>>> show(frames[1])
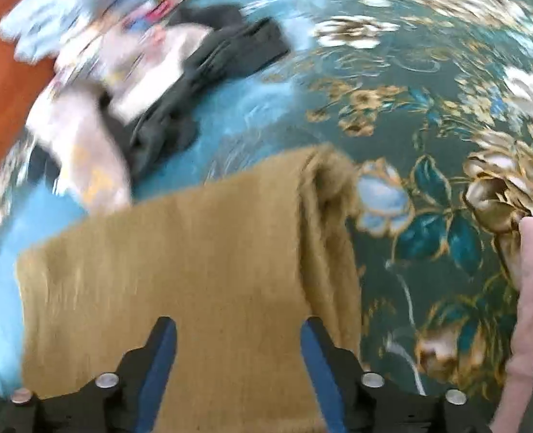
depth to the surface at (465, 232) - 17.7 cm
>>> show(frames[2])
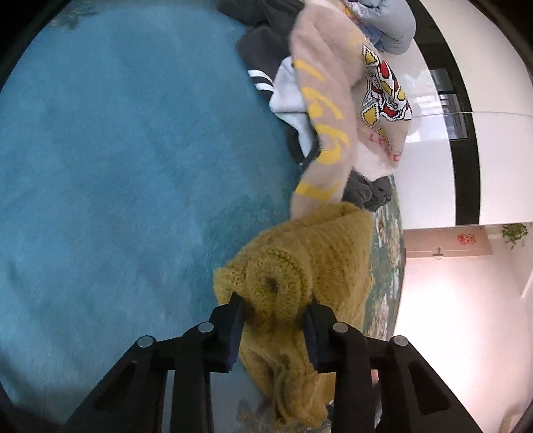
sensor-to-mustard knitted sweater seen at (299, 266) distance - 10.1 cm
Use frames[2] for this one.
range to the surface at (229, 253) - 17.4 cm
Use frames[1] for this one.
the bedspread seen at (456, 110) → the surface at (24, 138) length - 112.7 cm
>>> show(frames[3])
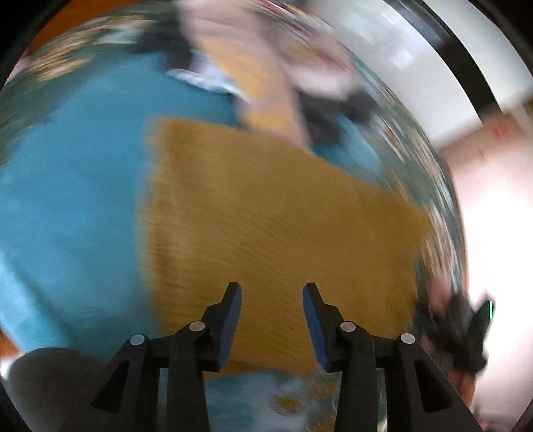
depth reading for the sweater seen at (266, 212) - 21.9 cm
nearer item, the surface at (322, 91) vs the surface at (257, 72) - the surface at (257, 72)
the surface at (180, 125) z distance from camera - 20.8 cm
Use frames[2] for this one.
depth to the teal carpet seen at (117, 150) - 10.1 cm
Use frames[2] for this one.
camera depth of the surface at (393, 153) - 35.2 cm
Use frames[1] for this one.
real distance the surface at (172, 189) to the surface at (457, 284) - 27.7 cm
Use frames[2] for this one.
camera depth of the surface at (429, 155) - 120.1 cm
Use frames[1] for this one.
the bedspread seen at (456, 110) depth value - 22.3 cm
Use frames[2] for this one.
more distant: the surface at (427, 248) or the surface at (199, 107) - the surface at (427, 248)
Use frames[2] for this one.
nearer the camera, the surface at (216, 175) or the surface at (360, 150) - the surface at (216, 175)
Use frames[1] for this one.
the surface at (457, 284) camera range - 16.4 cm
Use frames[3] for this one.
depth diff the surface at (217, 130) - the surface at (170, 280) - 4.9 cm
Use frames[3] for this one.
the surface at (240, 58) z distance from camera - 21.7 cm
